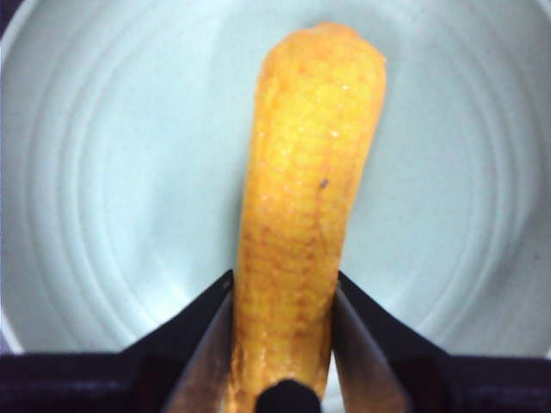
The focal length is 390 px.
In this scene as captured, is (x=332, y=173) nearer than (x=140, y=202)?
Yes

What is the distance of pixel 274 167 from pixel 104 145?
0.07 meters

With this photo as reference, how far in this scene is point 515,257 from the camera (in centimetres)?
14.4

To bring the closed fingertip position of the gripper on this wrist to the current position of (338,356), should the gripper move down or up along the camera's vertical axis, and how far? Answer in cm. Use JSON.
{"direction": "down", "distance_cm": 1.8}

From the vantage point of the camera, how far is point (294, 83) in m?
0.10

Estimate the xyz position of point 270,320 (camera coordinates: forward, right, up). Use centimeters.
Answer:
(10.6, -0.3, -3.1)

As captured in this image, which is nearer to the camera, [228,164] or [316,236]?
[316,236]

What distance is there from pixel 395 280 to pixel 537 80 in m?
0.09

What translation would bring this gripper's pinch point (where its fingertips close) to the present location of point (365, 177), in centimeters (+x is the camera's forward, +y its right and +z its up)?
(1.4, 3.2, 3.7)

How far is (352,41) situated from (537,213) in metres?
0.09

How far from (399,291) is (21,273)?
0.13m

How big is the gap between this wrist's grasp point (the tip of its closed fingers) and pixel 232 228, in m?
0.03

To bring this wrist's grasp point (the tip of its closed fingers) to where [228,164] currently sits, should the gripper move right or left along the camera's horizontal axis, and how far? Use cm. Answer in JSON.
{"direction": "left", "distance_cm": 2.0}

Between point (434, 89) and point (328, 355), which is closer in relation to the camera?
point (328, 355)

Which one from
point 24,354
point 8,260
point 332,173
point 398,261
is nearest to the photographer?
point 24,354

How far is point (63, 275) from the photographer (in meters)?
0.14

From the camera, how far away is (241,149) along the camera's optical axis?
0.475ft

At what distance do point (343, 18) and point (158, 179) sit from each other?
8.9cm

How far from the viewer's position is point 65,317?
135 millimetres

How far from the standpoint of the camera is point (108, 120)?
139mm

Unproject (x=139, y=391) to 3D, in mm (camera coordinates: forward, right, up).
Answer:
(58, -21, -27)

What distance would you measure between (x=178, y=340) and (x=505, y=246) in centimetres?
12.4

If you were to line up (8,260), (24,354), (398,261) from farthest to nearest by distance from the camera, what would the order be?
1. (398,261)
2. (8,260)
3. (24,354)

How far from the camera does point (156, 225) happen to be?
14.5cm

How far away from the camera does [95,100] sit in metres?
0.14

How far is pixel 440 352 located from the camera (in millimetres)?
81

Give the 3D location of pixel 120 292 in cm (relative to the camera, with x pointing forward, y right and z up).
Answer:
(14.5, -6.0, -3.2)
